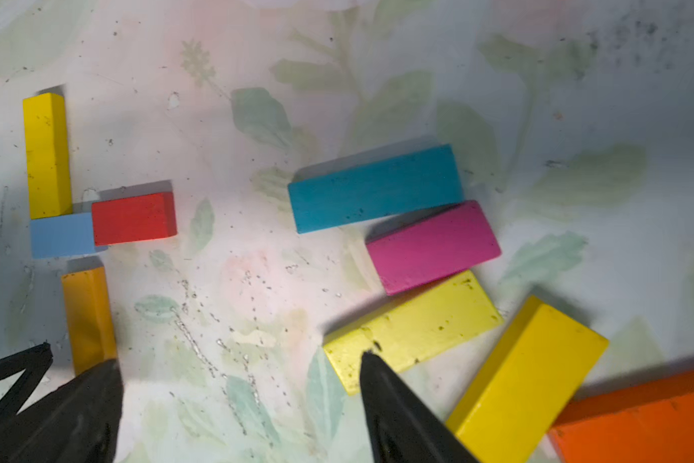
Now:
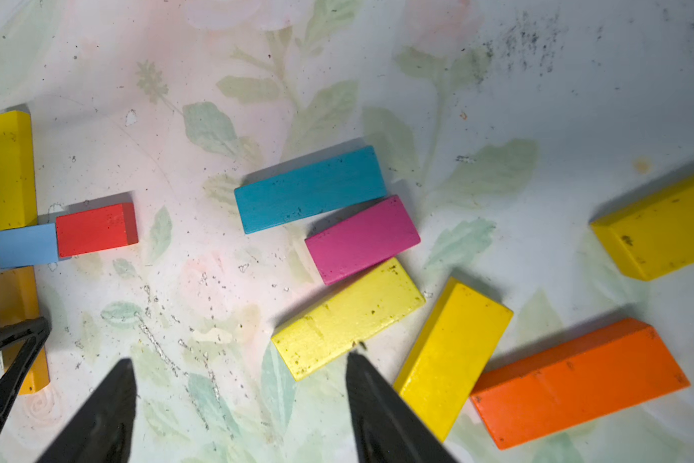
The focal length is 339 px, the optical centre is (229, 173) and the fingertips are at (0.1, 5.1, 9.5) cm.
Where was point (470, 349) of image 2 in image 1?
[553, 377]
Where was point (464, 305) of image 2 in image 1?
[550, 329]
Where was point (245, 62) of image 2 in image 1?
[304, 44]
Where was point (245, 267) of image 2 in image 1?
[293, 268]
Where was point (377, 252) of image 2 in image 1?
[450, 263]
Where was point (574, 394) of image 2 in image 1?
[677, 438]
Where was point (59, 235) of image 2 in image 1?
[95, 222]
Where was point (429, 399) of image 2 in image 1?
[500, 428]
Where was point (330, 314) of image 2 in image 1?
[391, 326]
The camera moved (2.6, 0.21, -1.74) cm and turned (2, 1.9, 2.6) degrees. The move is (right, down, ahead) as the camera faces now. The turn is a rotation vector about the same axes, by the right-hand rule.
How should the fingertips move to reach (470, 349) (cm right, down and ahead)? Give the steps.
Match in image 1: (553, 377)
Lens distortion: small
Corrected for the turn = (553, 377) rotated by (-2, -1.9, -2.6) degrees = (547, 372)
Parallax in x = 547 - 470 = 77 px
Pixels from centre = 547 - 229 = 318 px
Depth = (focal length * move right - pixels from centre * move ahead) / parallax = (339 * 2.6 - 318 * (-1.74)) / 77 = (881.4 - (-553.32)) / 77 = 1434.72 / 77 = 18.6 cm
Right of the camera ~ 13.3 cm
Down from the camera ~ 9.0 cm
From the fingertips = (right, down, depth) - fingertips = (13.3, 9.0, 18.6) - (0.1, 5.1, 9.5) = (13.2, 3.9, 9.1) cm
Between the fingers? no
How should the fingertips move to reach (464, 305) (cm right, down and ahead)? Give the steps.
Match in image 1: (550, 329)
Lens distortion: small
Corrected for the turn = (550, 329) rotated by (-2, -1.9, -2.6) degrees = (541, 324)
Parallax in x = 541 - 464 = 77 px
Pixels from centre = 541 - 229 = 312 px
Depth = (focal length * move right - pixels from centre * move ahead) / parallax = (339 * 2.6 - 312 * (-1.74)) / 77 = (881.4 - (-542.88)) / 77 = 1424.28 / 77 = 18.5 cm
Right of the camera ~ 12.9 cm
Down from the camera ~ 6.7 cm
From the fingertips = (right, down, depth) - fingertips = (12.9, 6.7, 18.5) - (0.1, 5.1, 9.5) = (12.8, 1.6, 9.0) cm
Between the fingers? no
